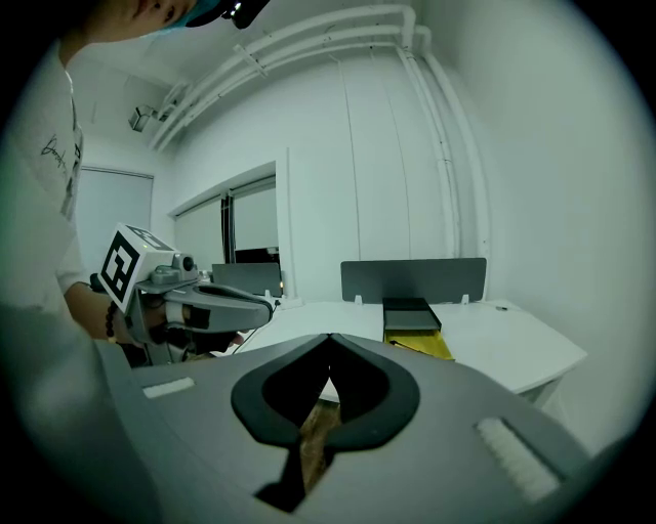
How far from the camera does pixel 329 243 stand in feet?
3.280

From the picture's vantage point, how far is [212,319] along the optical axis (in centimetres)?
11.5

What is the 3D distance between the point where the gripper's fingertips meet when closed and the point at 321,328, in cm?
59.2

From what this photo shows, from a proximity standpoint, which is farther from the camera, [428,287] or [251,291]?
[251,291]

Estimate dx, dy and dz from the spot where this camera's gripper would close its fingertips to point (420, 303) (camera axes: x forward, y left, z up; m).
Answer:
(0.513, -0.412, -0.146)

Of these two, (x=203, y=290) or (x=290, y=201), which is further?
(x=290, y=201)

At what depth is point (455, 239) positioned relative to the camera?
69.4cm

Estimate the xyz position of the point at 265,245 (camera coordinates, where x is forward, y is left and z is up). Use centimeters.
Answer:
(137.2, 59.1, 12.8)

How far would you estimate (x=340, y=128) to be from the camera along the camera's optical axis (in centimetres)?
88.5

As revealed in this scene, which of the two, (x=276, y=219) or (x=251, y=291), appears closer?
(x=251, y=291)

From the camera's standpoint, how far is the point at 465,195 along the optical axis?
2.354ft

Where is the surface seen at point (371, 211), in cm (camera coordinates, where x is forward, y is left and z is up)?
(90.1, -25.3, 29.0)

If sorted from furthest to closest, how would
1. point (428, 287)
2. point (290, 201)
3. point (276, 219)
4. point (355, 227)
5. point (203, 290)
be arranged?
point (276, 219), point (290, 201), point (355, 227), point (428, 287), point (203, 290)

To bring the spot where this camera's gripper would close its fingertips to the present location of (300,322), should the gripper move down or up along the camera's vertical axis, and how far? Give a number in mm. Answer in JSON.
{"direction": "down", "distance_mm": 251}

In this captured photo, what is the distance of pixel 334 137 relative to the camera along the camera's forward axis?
0.907 m

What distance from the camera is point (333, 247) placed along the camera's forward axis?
39.18 inches

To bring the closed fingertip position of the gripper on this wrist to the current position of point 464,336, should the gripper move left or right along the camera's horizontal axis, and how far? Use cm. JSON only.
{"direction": "right", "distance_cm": 52.2}

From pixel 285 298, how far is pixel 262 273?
272 mm

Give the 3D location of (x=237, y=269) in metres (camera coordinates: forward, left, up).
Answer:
(1.144, 0.747, -0.087)

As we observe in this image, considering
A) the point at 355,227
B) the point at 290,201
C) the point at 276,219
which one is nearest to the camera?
the point at 355,227

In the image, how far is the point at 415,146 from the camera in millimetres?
769

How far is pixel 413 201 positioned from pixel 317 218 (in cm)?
61.2

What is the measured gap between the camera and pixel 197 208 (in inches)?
63.26

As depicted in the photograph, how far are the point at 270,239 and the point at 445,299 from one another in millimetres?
1390

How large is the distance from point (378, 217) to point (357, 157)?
1.385ft

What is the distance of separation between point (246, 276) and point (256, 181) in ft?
2.949

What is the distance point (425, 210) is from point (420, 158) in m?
0.334
